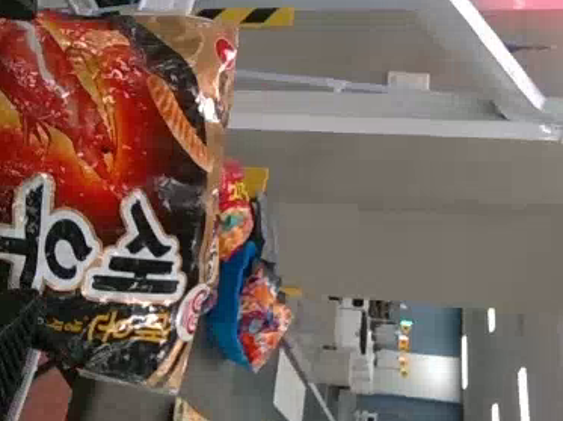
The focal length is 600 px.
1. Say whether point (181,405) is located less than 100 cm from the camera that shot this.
no
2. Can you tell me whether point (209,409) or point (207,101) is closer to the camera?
Of the two, point (209,409) and point (207,101), the one nearest the camera is point (207,101).
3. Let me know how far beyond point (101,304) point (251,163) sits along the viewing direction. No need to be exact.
In this image, point (251,163) is behind point (101,304) by roughly 139 cm.
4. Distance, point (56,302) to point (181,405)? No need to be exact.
The real-world distance between point (56,302) and point (181,405) is approximately 104 cm.
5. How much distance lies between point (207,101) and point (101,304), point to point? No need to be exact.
Straight-line distance, point (207,101) to point (101,304): 10 cm.
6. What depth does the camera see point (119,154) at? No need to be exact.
Point (119,154) is at a depth of 23 cm.
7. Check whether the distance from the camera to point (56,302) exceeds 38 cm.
no
